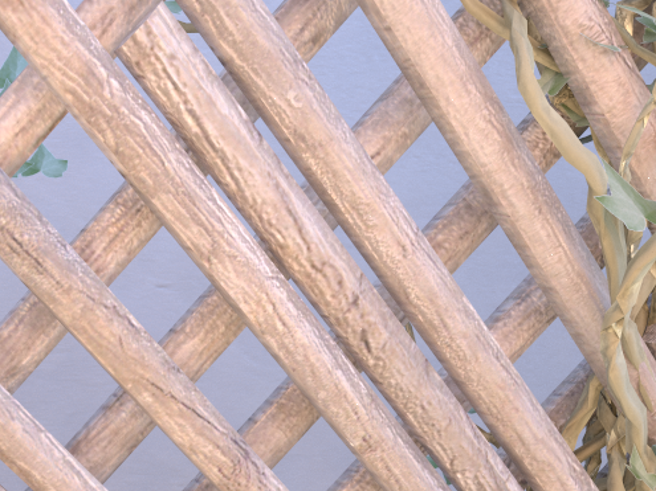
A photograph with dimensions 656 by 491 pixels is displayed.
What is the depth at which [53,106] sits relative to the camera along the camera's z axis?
0.69 metres

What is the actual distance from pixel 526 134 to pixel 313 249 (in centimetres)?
20

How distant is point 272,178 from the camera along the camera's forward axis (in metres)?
0.67

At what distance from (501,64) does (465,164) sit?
5.26 ft

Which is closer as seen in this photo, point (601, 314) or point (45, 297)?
point (45, 297)

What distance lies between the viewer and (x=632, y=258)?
0.73 metres

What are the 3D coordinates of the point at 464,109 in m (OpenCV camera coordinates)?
(0.08, -0.07, 0.72)

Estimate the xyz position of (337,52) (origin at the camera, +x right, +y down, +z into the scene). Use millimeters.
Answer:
(8, -300, 2220)

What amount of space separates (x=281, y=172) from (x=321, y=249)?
1.8 inches

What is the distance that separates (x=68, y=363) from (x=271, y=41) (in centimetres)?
149

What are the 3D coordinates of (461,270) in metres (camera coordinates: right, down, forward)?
(0.25, 0.05, 2.30)

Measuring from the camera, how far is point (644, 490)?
2.61ft

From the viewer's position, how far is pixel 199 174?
0.66 m

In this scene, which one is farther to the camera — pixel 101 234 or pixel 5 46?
pixel 5 46

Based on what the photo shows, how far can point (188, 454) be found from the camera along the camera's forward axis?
2.17 feet

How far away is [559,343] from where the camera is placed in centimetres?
237

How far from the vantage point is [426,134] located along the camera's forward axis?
89.4 inches

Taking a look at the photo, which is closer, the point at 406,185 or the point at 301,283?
the point at 301,283

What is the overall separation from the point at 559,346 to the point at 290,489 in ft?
1.99

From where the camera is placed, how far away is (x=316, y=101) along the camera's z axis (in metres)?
0.69

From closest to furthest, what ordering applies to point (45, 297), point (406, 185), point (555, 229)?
point (45, 297), point (555, 229), point (406, 185)

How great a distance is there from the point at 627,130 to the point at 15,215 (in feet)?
1.23

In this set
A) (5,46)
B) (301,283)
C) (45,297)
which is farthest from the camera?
(5,46)
